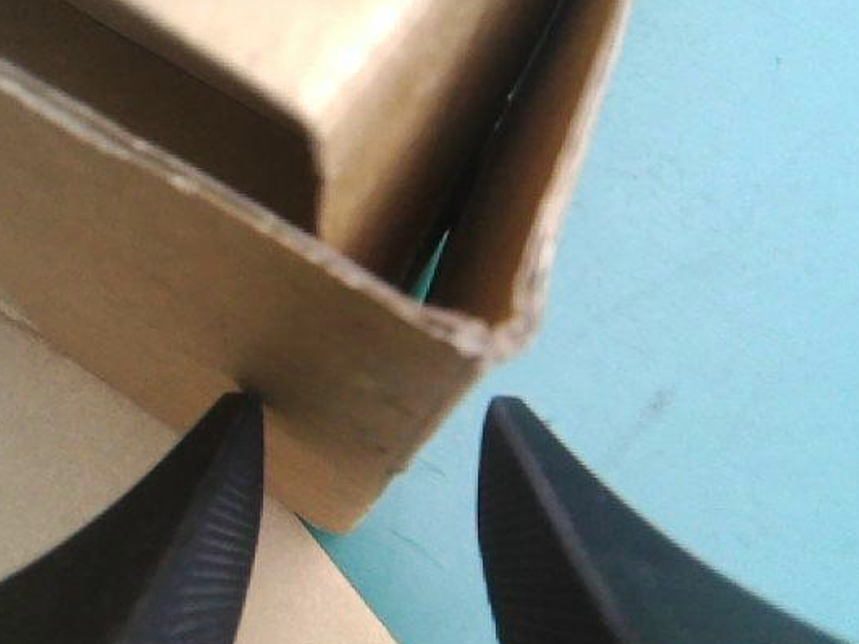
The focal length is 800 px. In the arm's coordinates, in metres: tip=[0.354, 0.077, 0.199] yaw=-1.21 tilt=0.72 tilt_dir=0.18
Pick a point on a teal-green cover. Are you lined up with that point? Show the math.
Teal-green cover: at (753, 215)
Going straight down, the gripper lands at: (346, 462)
Gap right in the image ≈ 0.159 m
Gap up in the image ≈ 0.097 m
Image right, in the arm's axes = (cos(yaw), sin(yaw)) = (cos(-1.21), sin(-1.21)) = (0.353, -0.936)
Image up, in the arm's axes = (-sin(yaw), cos(yaw)) = (0.936, 0.353)
Move = gap right × image right + gap up × image up = 0.159 × (0.353, -0.936) + 0.097 × (0.936, 0.353) = (0.147, -0.115) m
Goal = tip + move = (0.354, 0.077) + (0.147, -0.115) = (0.501, -0.038) m
Distance to move = √(0.147² + (-0.115)²) = 0.187 m
Lined up (within 0.02 m)? 0.187 ≥ 0.02, so no
